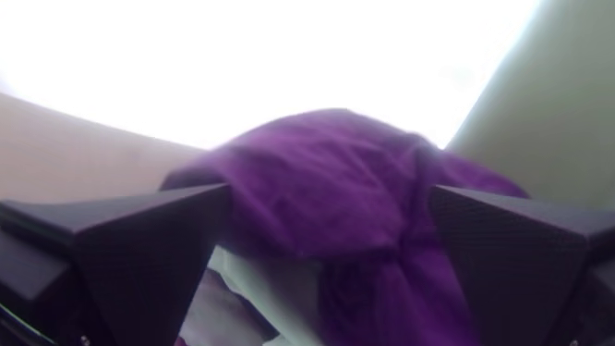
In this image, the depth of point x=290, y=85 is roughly 60.4cm.
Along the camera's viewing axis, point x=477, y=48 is 51.8cm out.
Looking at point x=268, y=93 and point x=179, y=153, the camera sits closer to point x=179, y=153.
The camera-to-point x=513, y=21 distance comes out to 46.5cm.
